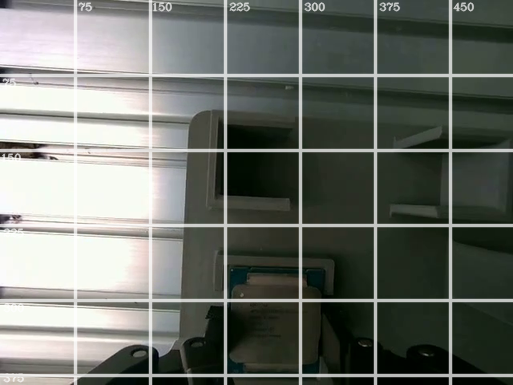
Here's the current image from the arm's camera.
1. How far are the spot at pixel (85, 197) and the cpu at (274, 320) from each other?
5 inches.
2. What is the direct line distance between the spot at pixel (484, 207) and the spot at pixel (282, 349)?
4 inches.
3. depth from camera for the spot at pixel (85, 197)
7 inches.
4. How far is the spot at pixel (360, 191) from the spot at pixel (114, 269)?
5 inches.
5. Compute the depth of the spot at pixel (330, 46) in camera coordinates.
7 inches.
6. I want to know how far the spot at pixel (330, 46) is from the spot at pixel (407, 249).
5 inches.
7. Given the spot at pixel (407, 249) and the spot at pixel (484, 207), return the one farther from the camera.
The spot at pixel (407, 249).
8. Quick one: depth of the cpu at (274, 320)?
6 inches.
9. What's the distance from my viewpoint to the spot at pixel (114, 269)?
7 inches.
